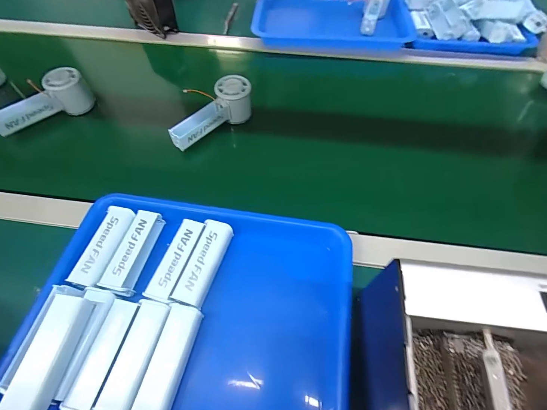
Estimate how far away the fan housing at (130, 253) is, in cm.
35.8
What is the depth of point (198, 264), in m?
0.338
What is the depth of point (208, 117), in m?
0.450
